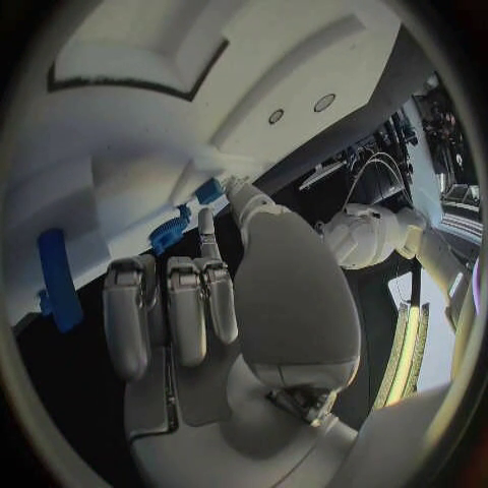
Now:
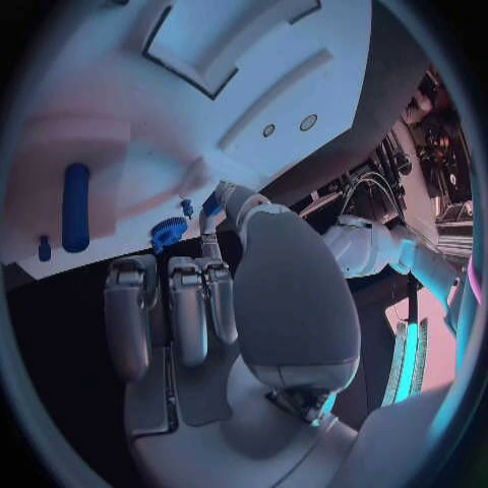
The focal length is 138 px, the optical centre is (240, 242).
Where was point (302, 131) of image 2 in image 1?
[316, 112]
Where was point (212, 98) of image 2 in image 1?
[190, 98]
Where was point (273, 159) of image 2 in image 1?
[280, 144]
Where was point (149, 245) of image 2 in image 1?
[149, 247]
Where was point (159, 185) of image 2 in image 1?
[147, 200]
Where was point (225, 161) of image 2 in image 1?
[222, 157]
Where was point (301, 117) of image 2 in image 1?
[316, 98]
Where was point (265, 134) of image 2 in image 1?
[272, 121]
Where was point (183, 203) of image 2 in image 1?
[180, 207]
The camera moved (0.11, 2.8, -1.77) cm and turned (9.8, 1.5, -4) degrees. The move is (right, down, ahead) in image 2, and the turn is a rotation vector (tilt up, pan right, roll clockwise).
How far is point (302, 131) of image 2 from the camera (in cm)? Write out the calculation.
In image 1: (316, 112)
Lens distortion: too large to triangulate
Depth ~ 12.7 cm
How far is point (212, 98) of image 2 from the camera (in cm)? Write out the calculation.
In image 1: (190, 98)
Lens distortion: too large to triangulate
Depth ~ 5.4 cm
